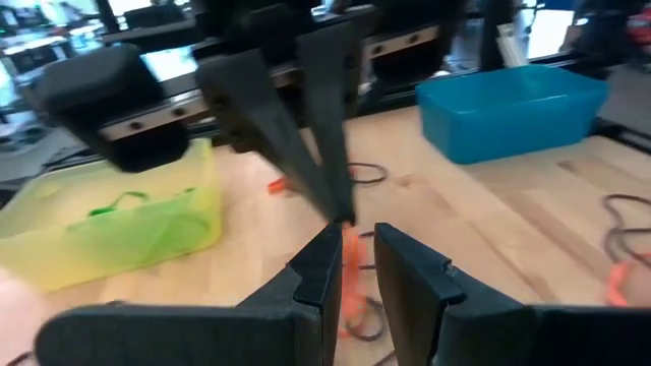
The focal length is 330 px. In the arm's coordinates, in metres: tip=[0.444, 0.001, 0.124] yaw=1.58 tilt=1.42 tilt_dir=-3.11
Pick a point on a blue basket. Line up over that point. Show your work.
Blue basket: at (507, 112)
Spot straight below the gripper: below the image
Gap right in the image ≈ 0.171 m
Gap up in the image ≈ 0.255 m
Image right, in the arm's axes = (cos(yaw), sin(yaw)) = (cos(1.58), sin(1.58)) = (-0.009, 1.000)
Image up, in the arm's axes = (-sin(yaw), cos(yaw)) = (-1.000, -0.009)
Move = gap right * image right + gap up * image up = 0.171 * (-0.009, 1.000) + 0.255 * (-1.000, -0.009) = (-0.257, 0.169) m
Target = tip + move = (0.444, 0.001) + (-0.257, 0.169) = (0.187, 0.170) m
Distance to move = sqrt((-0.257)^2 + 0.169^2) = 0.308 m
Already lined up (within 0.02 m)? 0.308 >= 0.02, so no
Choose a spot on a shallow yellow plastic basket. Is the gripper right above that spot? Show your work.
Shallow yellow plastic basket: at (66, 247)
Spot straight below the gripper: below the image
Gap right in the image ≈ -0.242 m
Gap up in the image ≈ 0.125 m
Image right, in the arm's axes = (cos(yaw), sin(yaw)) = (cos(1.58), sin(1.58)) = (-0.009, 1.000)
Image up, in the arm's axes = (-sin(yaw), cos(yaw)) = (-1.000, -0.009)
Move = gap right * image right + gap up * image up = -0.242 * (-0.009, 1.000) + 0.125 * (-1.000, -0.009) = (-0.123, -0.243) m
Target = tip + move = (0.444, 0.001) + (-0.123, -0.243) = (0.321, -0.242) m
Distance to move = sqrt((-0.123)^2 + (-0.243)^2) = 0.272 m
Lined up (within 0.02 m)? 0.272 >= 0.02, so no
